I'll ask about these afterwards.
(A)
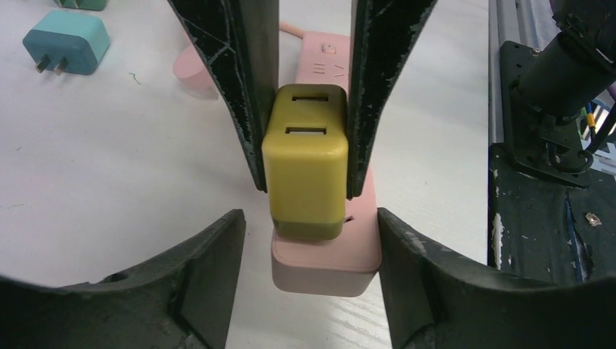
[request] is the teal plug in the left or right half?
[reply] left
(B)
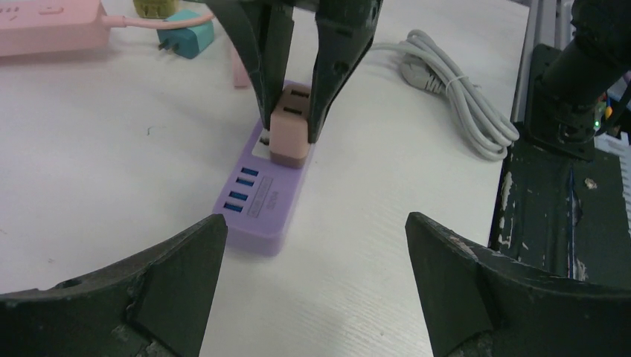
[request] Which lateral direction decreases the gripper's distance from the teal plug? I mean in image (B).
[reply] left
